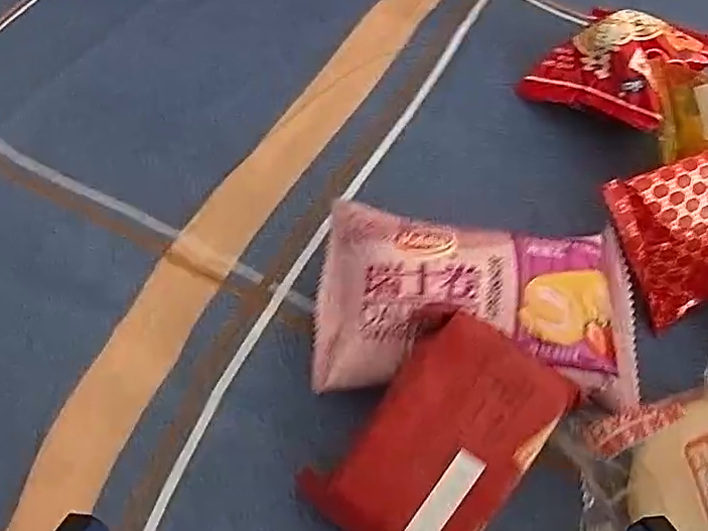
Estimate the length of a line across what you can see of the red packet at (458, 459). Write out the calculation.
True size ≈ 4.3 cm
Edge pixels: (380, 400), (510, 498)
Apparent size = √((510 − 380)² + (498 − 400)²) = 163 px
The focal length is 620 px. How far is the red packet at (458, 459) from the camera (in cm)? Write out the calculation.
Depth = focal length × true size / apparent size = 620 × 4.3 / 163 = 16.4 cm
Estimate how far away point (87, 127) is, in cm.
23.6
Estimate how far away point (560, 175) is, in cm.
24.0
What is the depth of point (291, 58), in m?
0.26
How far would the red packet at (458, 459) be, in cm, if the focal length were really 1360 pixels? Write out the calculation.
Depth = focal length × true size / apparent size = 1360 × 4.3 / 163 = 35.9 cm
